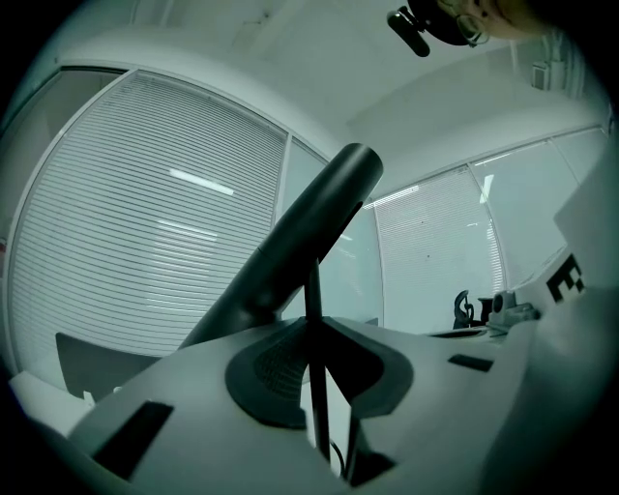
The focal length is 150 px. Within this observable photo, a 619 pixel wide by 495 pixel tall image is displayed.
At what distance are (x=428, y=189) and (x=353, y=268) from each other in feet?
3.83

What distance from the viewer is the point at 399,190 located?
1.44m

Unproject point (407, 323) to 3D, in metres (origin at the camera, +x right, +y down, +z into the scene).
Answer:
(0.925, 0.735, 1.151)

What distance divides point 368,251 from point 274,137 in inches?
48.80

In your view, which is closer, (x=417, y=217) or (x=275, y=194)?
(x=275, y=194)

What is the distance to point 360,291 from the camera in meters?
1.11

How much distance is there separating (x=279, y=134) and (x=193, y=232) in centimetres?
89.1

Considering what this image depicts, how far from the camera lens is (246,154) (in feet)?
2.27

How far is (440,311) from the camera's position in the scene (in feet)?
3.17

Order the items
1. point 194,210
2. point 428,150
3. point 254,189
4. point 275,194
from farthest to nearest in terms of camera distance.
point 428,150 > point 275,194 > point 254,189 > point 194,210

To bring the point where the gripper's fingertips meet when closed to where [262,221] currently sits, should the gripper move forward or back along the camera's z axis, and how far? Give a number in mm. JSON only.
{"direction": "forward", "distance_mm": 584}

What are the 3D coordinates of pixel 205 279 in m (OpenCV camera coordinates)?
(-0.397, 0.126, 0.475)

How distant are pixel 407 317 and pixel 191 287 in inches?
64.27

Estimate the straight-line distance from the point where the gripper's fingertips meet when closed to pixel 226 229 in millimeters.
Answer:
600

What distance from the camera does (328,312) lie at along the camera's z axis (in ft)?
2.75

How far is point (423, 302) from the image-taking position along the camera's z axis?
1.10 m

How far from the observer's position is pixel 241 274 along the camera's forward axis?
0.10 meters

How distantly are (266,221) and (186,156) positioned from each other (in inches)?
19.65

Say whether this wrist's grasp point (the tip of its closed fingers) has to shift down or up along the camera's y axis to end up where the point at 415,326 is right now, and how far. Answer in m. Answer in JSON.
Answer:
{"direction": "down", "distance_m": 0.692}

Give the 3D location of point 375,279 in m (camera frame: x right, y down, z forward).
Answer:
(0.629, 0.323, 1.328)

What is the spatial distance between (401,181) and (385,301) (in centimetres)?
132.8

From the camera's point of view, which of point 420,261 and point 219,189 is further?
point 420,261

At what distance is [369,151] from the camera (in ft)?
0.35

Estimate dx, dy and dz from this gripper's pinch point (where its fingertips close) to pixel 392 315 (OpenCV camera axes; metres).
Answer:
(0.807, 0.640, 1.164)

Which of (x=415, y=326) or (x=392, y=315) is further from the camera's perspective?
(x=392, y=315)

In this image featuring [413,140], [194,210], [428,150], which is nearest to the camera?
[194,210]

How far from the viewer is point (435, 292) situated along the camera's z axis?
1.04m
